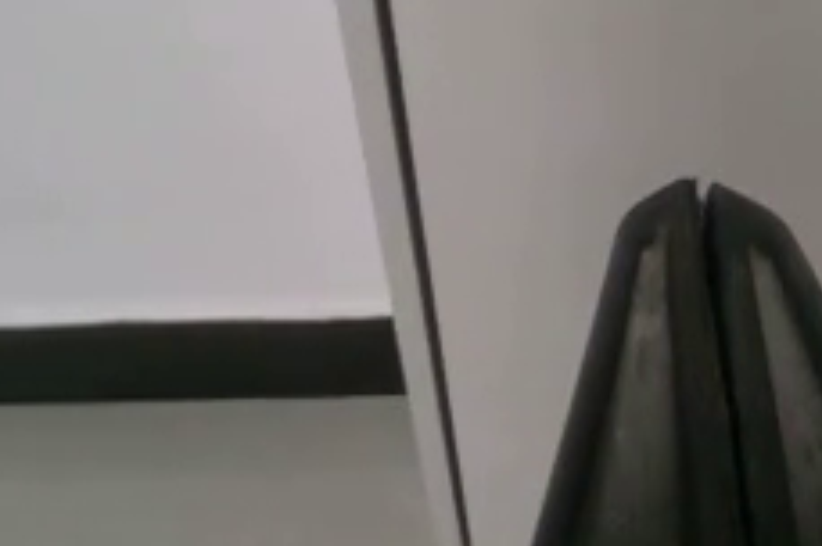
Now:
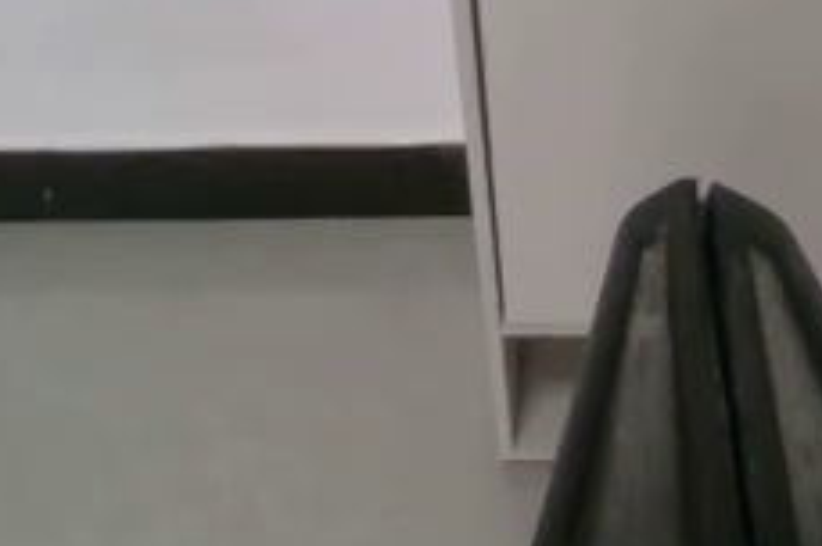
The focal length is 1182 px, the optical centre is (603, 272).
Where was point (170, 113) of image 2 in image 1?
[49, 284]
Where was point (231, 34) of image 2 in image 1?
[118, 192]
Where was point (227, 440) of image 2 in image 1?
out of view
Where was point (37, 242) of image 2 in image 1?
out of view
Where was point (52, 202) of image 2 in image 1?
out of view
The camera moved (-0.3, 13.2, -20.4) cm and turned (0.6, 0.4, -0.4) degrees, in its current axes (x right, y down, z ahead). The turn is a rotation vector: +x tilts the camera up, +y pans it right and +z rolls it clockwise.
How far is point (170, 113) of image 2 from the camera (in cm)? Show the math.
Match in image 1: (49, 284)
Lens distortion: small
Without the rotation = (49, 284) rotated by (-0.6, -0.4, 0.4) degrees = (39, 293)
Shift in y = 293 − 113 = 180 px
Pixels from centre = 293 − 272 = 21 px
Depth = (focal length × move down − pixels from centre × move ahead) ÷ shift = (1182 × 13.2 − 21 × (-20.4)) ÷ 180 = (15602.4 − (-428.4)) ÷ 180 = 16030.8 ÷ 180 = 89.1 cm
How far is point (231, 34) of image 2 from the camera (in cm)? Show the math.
Match in image 1: (118, 192)
Lens distortion: small
Without the rotation = (118, 192) rotated by (-0.6, -0.4, 0.4) degrees = (109, 201)
Shift in y = 201 − 34 = 167 px
Pixels from centre = 201 − 272 = -71 px
Depth = (focal length × move down − pixels from centre × move ahead) ÷ shift = (1182 × 13.2 − (-71) × (-20.4)) ÷ 167 = (15602.4 − 1448.4) ÷ 167 = 14154 ÷ 167 = 84.8 cm
